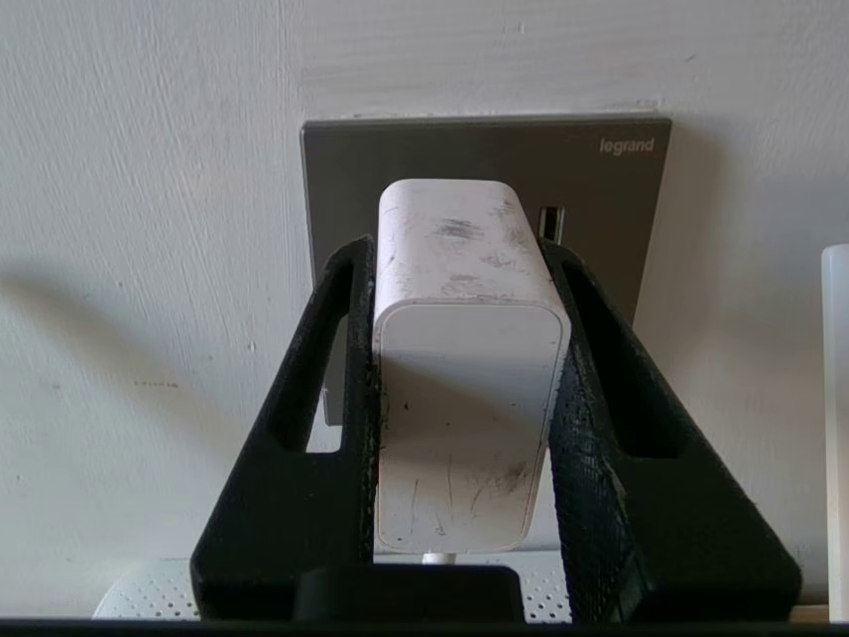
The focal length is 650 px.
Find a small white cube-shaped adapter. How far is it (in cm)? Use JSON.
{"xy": [470, 332], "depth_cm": 9.6}
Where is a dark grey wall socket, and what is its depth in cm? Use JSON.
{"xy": [576, 162], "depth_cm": 16.4}
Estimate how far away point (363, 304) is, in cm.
11.0
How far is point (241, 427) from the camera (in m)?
0.21
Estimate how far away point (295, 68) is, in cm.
16.1
